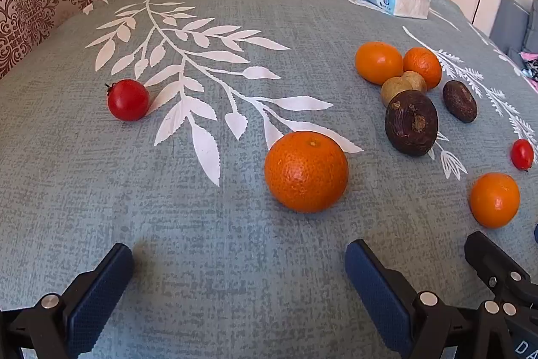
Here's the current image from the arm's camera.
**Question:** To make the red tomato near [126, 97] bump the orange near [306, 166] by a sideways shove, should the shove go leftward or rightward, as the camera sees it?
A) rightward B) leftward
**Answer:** A)

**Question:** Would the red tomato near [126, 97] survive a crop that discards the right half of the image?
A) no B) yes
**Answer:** B)

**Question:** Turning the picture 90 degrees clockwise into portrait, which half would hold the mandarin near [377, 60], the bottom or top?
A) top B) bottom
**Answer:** B)

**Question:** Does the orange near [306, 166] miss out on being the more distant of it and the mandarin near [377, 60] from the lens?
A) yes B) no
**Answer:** A)

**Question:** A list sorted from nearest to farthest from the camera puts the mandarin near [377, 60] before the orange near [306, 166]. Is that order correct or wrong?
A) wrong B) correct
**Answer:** A)

